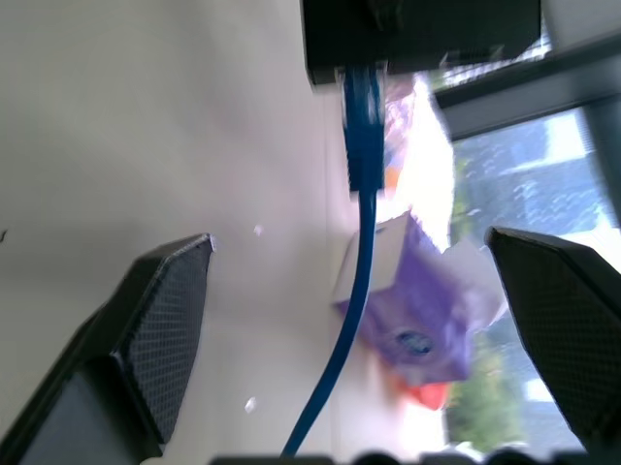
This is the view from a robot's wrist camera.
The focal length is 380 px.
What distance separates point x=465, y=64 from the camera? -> 11.1 centimeters
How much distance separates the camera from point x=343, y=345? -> 12.2 centimeters
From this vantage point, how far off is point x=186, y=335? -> 8.2 centimeters
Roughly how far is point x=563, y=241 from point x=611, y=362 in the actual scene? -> 2.8 centimeters
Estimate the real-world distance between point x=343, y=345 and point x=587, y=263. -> 7.2 centimeters
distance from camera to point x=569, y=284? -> 7.1 centimeters
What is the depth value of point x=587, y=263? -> 7.2 centimeters
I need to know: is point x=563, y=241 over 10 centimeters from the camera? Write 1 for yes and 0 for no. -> 0
